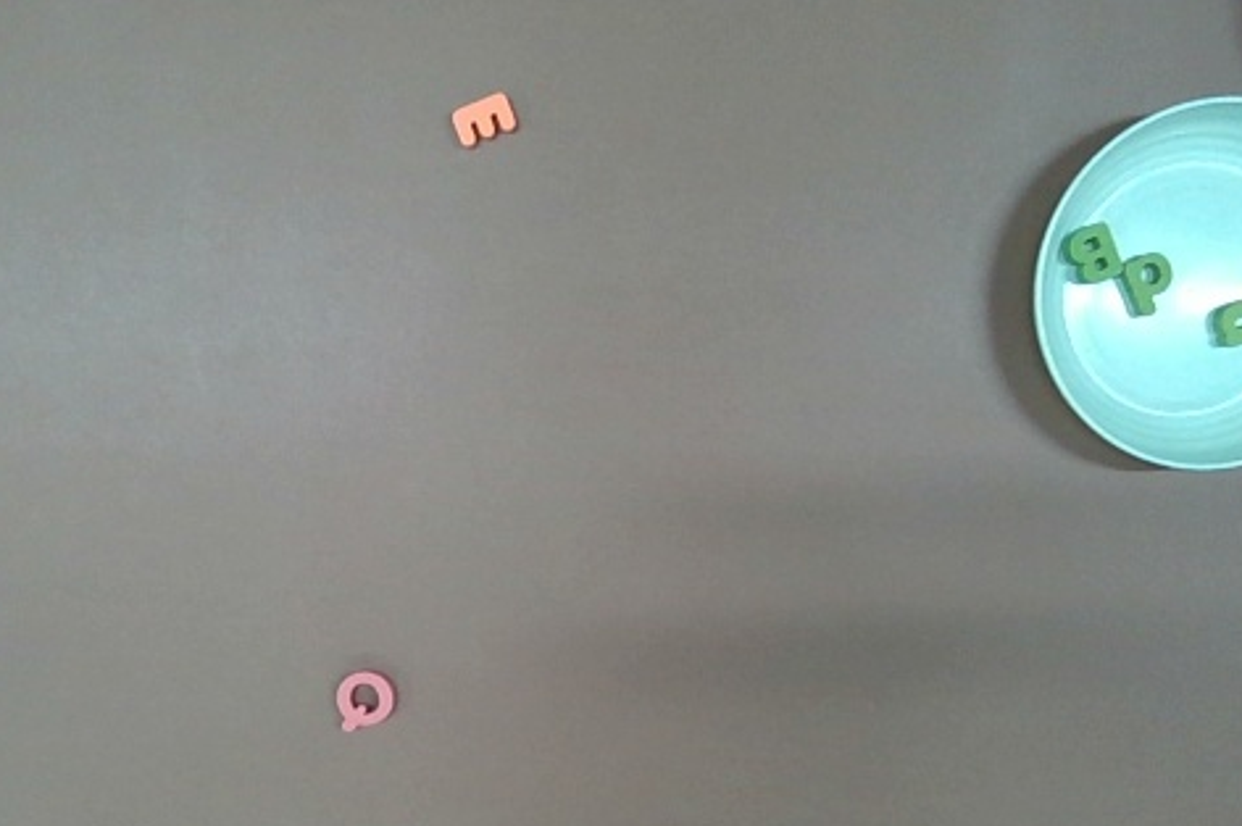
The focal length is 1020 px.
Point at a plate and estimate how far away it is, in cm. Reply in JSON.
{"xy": [1193, 319], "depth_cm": 56.7}
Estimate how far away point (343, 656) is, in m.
0.60
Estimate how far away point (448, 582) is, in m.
0.59
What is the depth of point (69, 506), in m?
0.58
